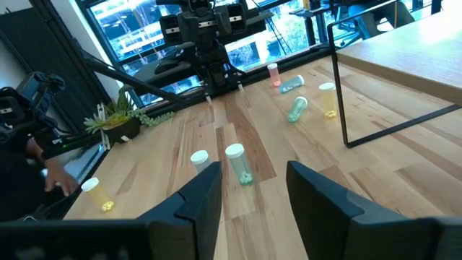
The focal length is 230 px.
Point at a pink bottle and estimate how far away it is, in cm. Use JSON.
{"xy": [271, 67], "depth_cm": 65.2}
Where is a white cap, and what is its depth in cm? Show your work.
Location: (234, 150)
Endpoints: (225, 153), (243, 148)
Size in pixels = sqrt((243 - 225)^2 + (153 - 148)^2) = 19 px
Actual size: about 2.6 cm
Depth = focal length * actual size / size in pixels = 230 * 2.6 / 19 = 31.5 cm
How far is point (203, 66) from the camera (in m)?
0.711
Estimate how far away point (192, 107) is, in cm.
72.8
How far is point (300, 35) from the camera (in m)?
3.269
